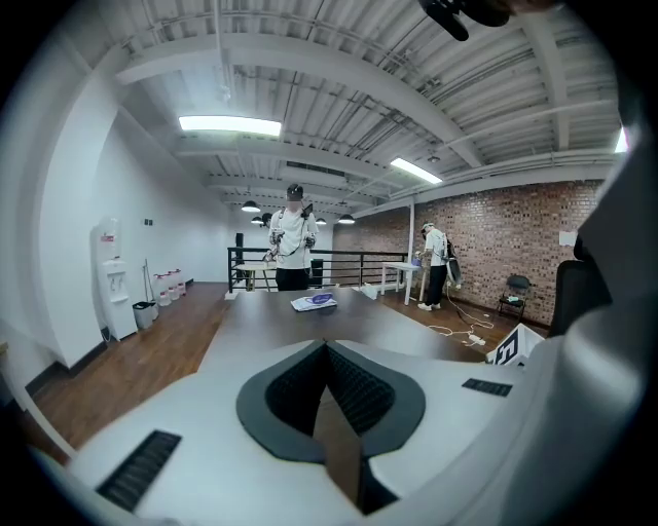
**What's the camera depth reading for the spot at pixel <386, 209>? (in m)**
4.81

**So is the spot at pixel <292, 160> further from the camera than 6.6 meters, would you say? (Y/N)**
N.

**Guess how far the spot at pixel <361, 173> is from the lens. (in m)**
3.11

**Say the depth of the spot at pixel <348, 166>. (in m)**
2.99

**How distant is the spot at pixel <448, 217> from the spot at pixel <361, 173>? (in m)**
2.29

